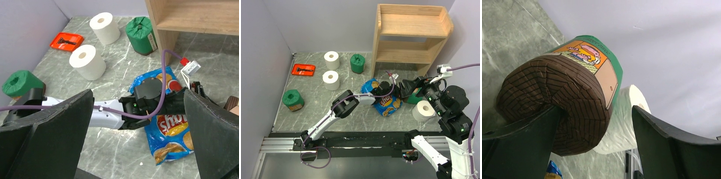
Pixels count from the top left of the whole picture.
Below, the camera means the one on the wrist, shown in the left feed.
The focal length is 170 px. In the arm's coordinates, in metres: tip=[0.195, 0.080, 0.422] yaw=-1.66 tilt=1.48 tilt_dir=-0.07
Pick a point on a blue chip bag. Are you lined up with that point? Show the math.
Blue chip bag: at (184, 130)
Where the gripper would land, going straight down: (183, 161)
Offset right in the picture ≈ 0.017 m
Offset up in the picture ≈ 0.072 m
Picture right, in the arm's axes = (cos(yaw), sin(yaw)) = (cos(-1.66), sin(-1.66)) = (-0.089, -0.996)
Picture up, in the arm's axes = (-sin(yaw), cos(yaw)) = (0.996, -0.089)
Move = offset right × picture right + offset up × picture up = 0.017 × (-0.089, -0.996) + 0.072 × (0.996, -0.089) = (0.070, -0.023) m
New position = tip + move = (0.195, 0.080) + (0.070, -0.023) = (0.265, 0.057) m
Length of the move = √(0.070² + (-0.023)²) = 0.074 m
Lined up (within 0.02 m)? 0.074 ≥ 0.02, so no
